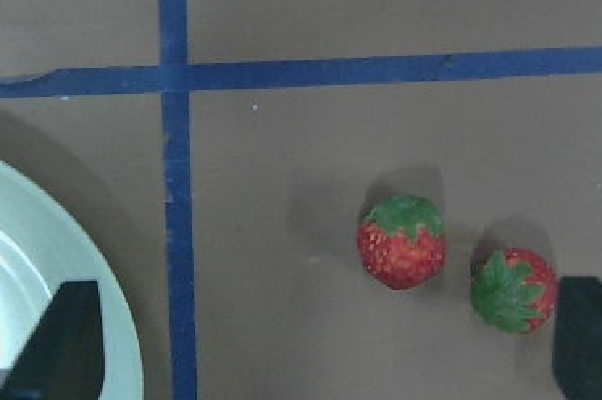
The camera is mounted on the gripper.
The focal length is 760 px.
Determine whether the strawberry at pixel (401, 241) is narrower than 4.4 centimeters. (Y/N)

Y

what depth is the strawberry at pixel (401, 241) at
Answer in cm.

26.3 centimeters

